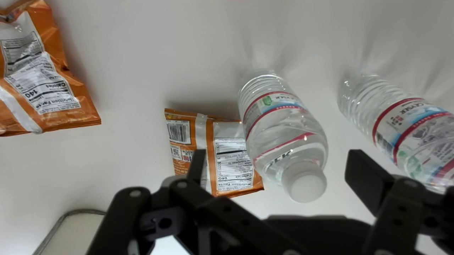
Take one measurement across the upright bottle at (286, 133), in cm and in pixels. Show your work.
Real size ~ 6.1 cm
Edges: (248, 153), (315, 119)
Size in the image = sqrt((315 - 248)**2 + (153 - 119)**2) = 75 px
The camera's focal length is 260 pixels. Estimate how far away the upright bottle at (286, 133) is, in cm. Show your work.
Distance from the camera = focal length * real size / size in the image = 260 * 6.1 / 75 = 21.1 cm
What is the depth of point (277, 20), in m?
0.305
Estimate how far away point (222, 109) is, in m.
0.356
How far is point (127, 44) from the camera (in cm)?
31.0
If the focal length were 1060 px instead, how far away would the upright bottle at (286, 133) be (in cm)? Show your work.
Distance from the camera = focal length * real size / size in the image = 1060 * 6.1 / 75 = 86.2 cm
